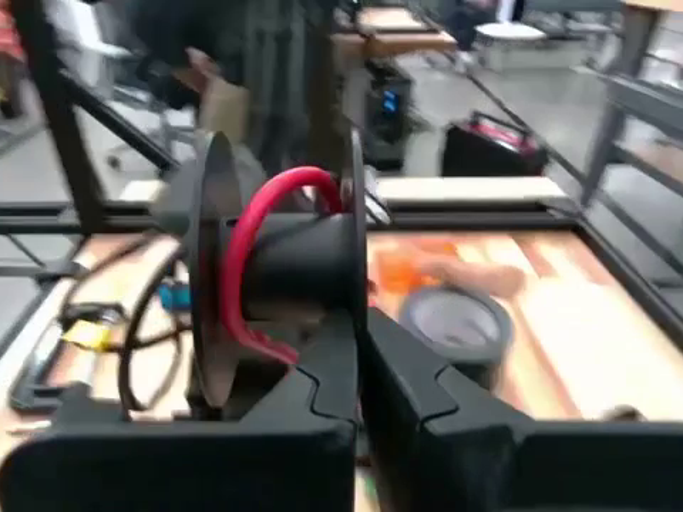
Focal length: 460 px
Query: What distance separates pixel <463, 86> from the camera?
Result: 427.9 cm.
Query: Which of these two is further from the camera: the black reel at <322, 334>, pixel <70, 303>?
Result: Pixel <70, 303>.
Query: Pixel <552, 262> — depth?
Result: 64.8 cm.
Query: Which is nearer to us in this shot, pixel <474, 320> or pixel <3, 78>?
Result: Pixel <474, 320>.
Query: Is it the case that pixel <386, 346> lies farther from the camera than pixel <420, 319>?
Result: No.
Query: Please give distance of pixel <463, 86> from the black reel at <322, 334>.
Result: 460.5 cm.
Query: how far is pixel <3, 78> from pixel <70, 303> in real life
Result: 381.4 cm.
